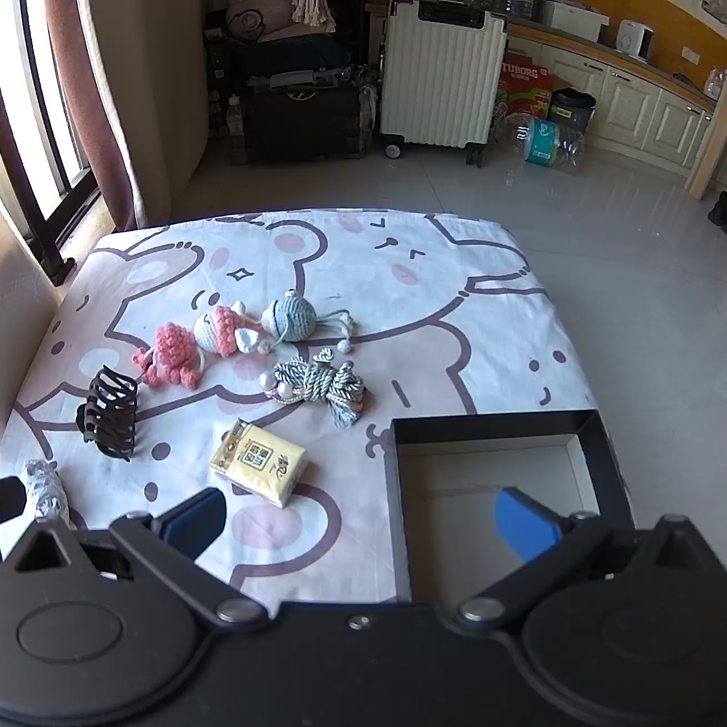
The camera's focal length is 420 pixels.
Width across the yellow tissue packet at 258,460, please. About 2.1in.
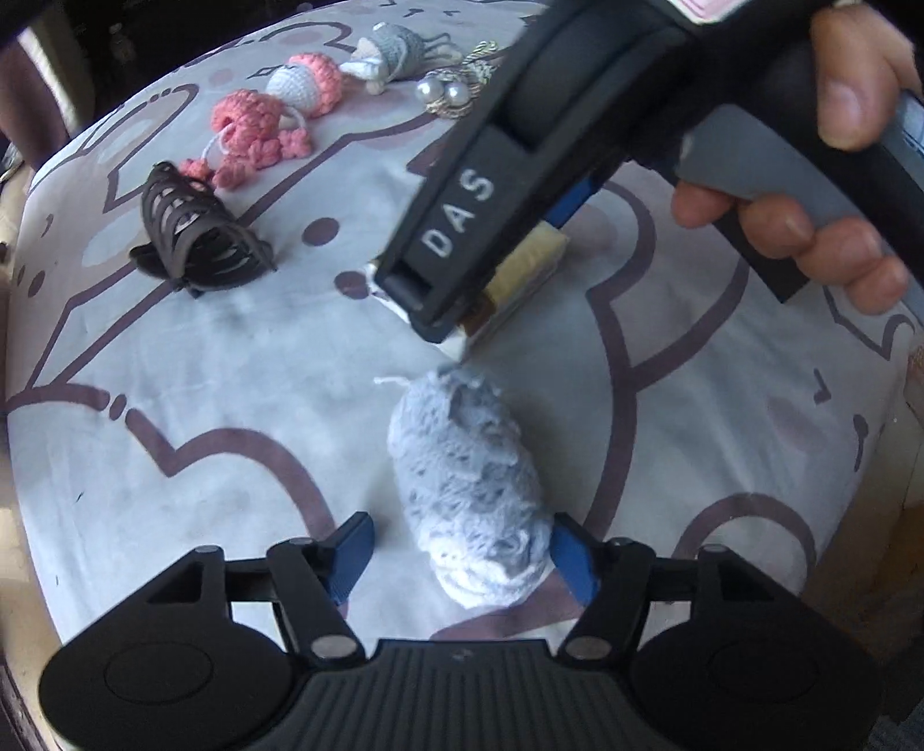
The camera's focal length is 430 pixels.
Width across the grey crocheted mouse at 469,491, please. About 1.7in.
